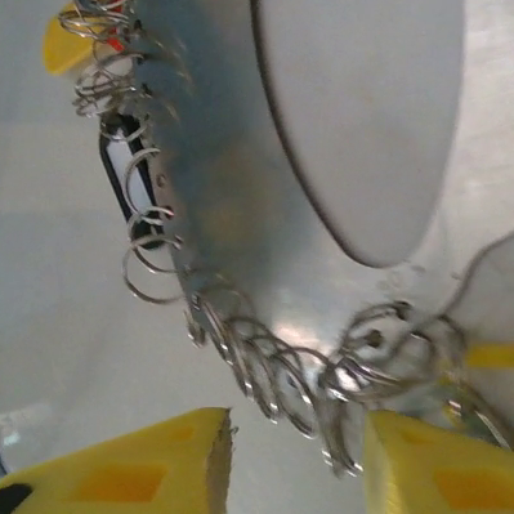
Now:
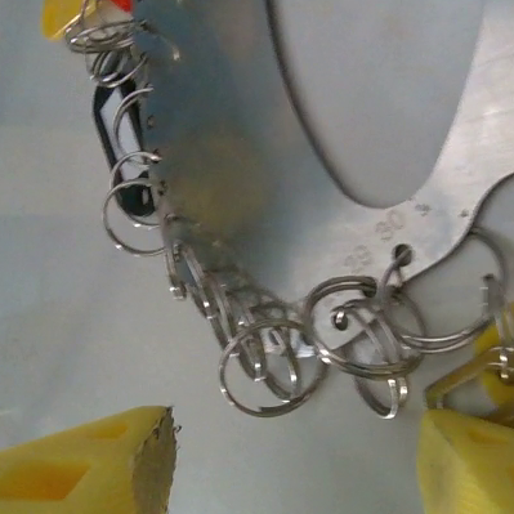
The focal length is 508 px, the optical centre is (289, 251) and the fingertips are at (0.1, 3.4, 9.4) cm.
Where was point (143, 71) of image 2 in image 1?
[148, 131]
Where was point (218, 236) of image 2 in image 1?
[233, 287]
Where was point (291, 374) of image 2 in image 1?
[313, 413]
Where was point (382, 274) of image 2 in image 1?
[387, 327]
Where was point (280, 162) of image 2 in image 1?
[285, 223]
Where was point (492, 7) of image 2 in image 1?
[469, 89]
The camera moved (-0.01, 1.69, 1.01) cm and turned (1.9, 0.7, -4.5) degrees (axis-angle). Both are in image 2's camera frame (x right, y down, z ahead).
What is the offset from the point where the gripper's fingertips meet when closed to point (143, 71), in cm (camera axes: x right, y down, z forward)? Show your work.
Match in image 1: (148, 131)
Lens distortion: small
With the camera's turn undone = (148, 131) rotated by (-1.9, -0.7, 4.5) degrees = (152, 137)
Shift in y = 137 - 71 = 66 px
Pixels from centre = 137 - 251 = -114 px
Depth = (focal length * move down - pixels from centre * move ahead) / shift = (508 * 1.69 - (-114) * 1.01) / 66 = (858.52 - (-115.14)) / 66 = 973.66 / 66 = 14.8 cm
Right of the camera = (x - centre x) * depth / focal length = (143 - 289) * 14.8 / 508 = -4.3 cm
Down from the camera = (y - centre y) * depth / focal length = (71 - 251) * 14.8 / 508 = -5.2 cm
Offset = (right, down, depth) - fingertips = (-4.3, -5.2, 14.8) - (0.1, 3.4, 9.4) = (-4.4, -8.6, 5.4) cm
Would closing now pinch that exact spot? no
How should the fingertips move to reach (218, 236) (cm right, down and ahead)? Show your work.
Match in image 1: (233, 287)
Lens distortion: small
With the camera's turn undone = (233, 287) rotated by (-1.9, -0.7, 4.5) degrees = (223, 299)
Shift in y = 299 - 236 = 63 px
Pixels from centre = 299 - 251 = 48 px
Depth = (focal length * move down - pixels from centre * move ahead) / shift = (508 * 1.69 - 48 * 1.01) / 63 = (858.52 - 48.48) / 63 = 810.04 / 63 = 12.9 cm
Right of the camera = (x - centre x) * depth / focal length = (218 - 289) * 12.9 / 508 = -1.8 cm
Down from the camera = (y - centre y) * depth / focal length = (236 - 251) * 12.9 / 508 = -0.4 cm
Offset = (right, down, depth) - fingertips = (-1.8, -0.4, 12.9) - (0.1, 3.4, 9.4) = (-1.9, -3.8, 3.5) cm
Would closing now pinch that exact spot? no
